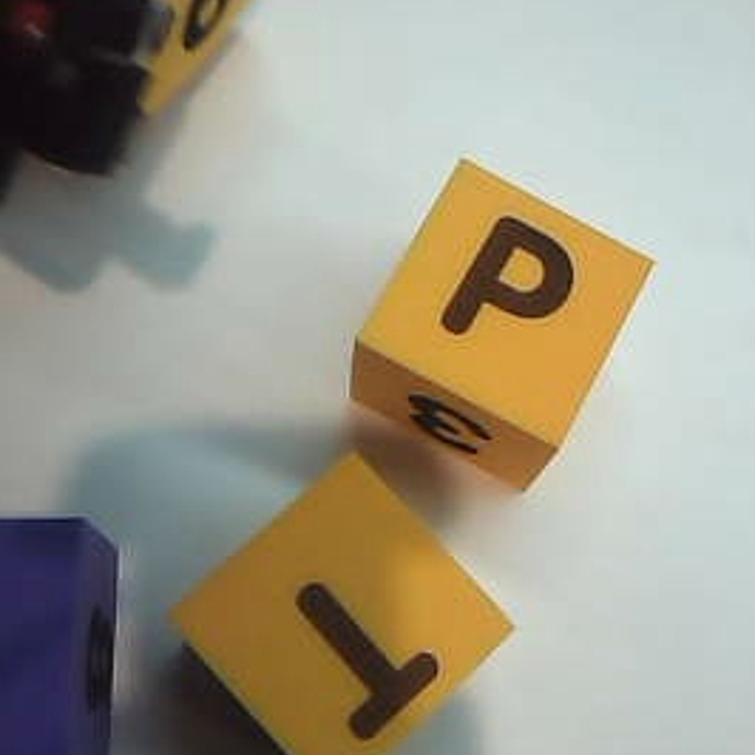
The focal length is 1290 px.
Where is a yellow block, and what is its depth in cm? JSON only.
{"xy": [344, 623], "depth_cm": 25.9}
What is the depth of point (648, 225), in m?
0.348
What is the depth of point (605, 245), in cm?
29.0
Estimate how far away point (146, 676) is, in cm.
29.7
